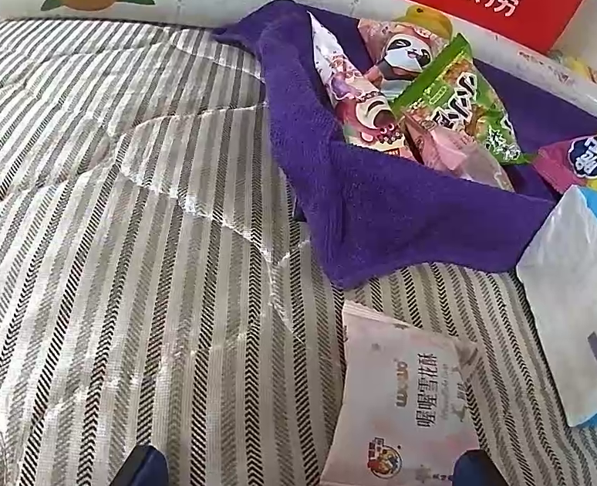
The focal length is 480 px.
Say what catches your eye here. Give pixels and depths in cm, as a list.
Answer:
- pale pink snack packet [399,421]: 12.6 cm
- purple towel [380,205]: 17.9 cm

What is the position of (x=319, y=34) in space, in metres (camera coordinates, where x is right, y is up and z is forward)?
(0.011, 0.122, 0.257)

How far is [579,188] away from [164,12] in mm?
294

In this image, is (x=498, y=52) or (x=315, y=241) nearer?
(x=315, y=241)

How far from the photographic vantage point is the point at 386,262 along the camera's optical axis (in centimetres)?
18.9

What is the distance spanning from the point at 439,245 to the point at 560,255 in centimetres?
5.5

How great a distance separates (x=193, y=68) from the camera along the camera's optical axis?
0.285 m

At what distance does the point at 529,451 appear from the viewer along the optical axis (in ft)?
0.476

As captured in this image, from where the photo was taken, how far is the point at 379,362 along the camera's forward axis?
0.140 metres

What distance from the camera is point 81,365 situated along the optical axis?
0.421 feet

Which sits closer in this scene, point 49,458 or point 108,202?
point 49,458

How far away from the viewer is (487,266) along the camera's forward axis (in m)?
0.211

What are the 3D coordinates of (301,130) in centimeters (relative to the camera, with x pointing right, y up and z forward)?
(0.1, 4.2, 17.2)

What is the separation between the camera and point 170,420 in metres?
0.124

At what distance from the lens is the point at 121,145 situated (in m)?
0.211

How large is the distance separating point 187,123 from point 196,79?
0.172 feet

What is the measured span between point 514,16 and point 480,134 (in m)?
0.223

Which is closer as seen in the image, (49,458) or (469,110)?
(49,458)
